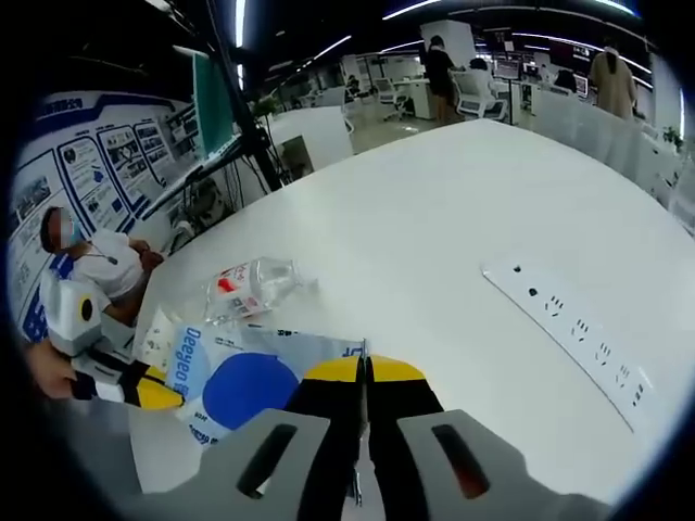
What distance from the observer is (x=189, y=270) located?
0.37 meters

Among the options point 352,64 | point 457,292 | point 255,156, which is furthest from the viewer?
point 352,64

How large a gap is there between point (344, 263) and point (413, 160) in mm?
317

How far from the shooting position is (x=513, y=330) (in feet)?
0.55

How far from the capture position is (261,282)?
0.742 feet

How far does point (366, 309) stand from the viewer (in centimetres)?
22.9

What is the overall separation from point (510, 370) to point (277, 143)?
197.5 cm

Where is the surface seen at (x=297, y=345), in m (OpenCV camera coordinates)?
(-0.046, 0.069, 0.154)

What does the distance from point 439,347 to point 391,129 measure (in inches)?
152.72

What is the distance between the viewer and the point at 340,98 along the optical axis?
2.15 m

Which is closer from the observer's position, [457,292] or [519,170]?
[457,292]

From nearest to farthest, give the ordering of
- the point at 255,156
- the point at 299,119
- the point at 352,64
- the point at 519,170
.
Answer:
the point at 519,170 < the point at 255,156 < the point at 299,119 < the point at 352,64

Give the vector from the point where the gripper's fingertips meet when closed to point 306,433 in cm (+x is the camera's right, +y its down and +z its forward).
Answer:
(-2.6, -0.4, -8.0)

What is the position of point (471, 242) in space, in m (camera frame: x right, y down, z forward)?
(0.138, -0.012, 0.259)

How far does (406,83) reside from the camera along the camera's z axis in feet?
11.04

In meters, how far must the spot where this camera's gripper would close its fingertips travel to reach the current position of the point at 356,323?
0.10

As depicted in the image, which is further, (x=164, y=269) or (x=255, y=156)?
(x=255, y=156)

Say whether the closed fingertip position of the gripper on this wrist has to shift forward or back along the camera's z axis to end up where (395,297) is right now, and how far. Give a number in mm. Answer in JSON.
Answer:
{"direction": "forward", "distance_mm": 104}

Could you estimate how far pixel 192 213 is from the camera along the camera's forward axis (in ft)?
5.37

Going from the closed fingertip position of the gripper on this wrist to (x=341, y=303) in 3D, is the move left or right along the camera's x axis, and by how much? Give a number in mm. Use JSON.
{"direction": "left", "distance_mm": 31}

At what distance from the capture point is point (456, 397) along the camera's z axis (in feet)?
0.47

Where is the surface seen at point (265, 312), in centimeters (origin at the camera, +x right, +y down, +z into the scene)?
(-11.4, 7.2, 25.5)

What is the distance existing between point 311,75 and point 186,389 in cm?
567.4

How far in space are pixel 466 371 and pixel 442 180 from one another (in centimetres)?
32.3

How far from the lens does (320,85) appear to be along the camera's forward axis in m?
4.12

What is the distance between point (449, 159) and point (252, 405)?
523mm

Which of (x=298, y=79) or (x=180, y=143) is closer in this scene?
(x=180, y=143)
